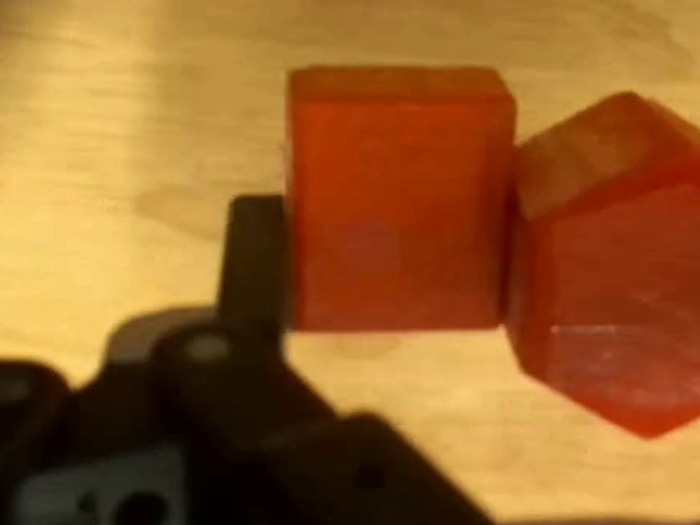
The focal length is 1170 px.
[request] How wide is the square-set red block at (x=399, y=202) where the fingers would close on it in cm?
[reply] 2.8 cm
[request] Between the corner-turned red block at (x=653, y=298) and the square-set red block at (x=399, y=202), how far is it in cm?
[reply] 3.3 cm
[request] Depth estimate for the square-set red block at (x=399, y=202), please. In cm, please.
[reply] 14.7 cm
